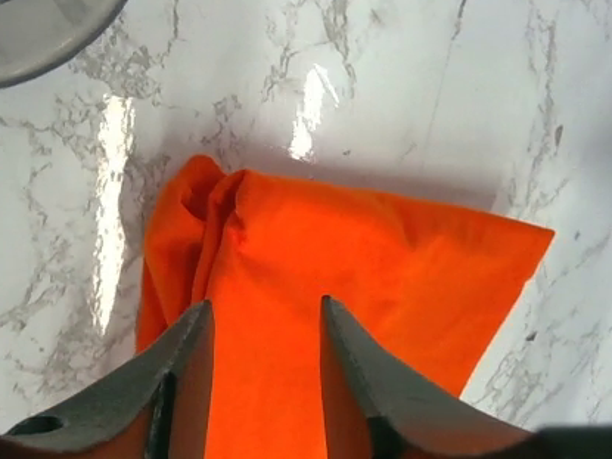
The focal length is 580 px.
Looking through the camera, the spot at pixel column 609, row 325 is about 52.0 cm away.
Out of the spot at pixel column 221, row 232 and the spot at pixel column 354, row 238, the one further from the camera is the spot at pixel column 354, row 238.
The spot at pixel column 416, row 164 sits 31.3 cm from the camera.
From where the picture was taken, the spot at pixel column 37, row 440 is about 6.5 cm away.
In this photo, of the spot at pixel column 14, row 247 and the spot at pixel column 397, row 297, the more distant one is the spot at pixel column 397, row 297.
